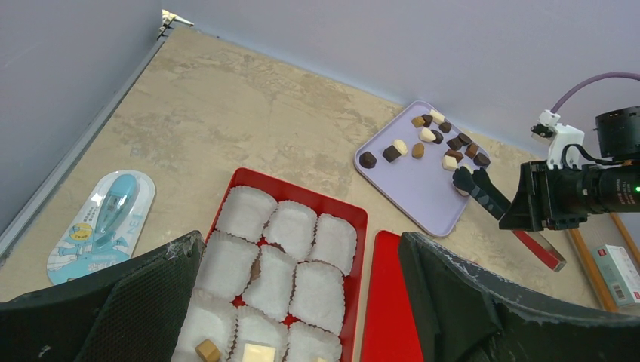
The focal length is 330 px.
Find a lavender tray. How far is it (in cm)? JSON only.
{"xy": [412, 180], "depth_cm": 61.9}
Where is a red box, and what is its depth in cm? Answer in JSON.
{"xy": [283, 190], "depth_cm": 47.5}
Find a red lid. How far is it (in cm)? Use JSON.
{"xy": [389, 338], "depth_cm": 44.2}
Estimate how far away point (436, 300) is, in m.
0.11
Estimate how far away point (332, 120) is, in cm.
63.8
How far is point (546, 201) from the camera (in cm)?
44.0
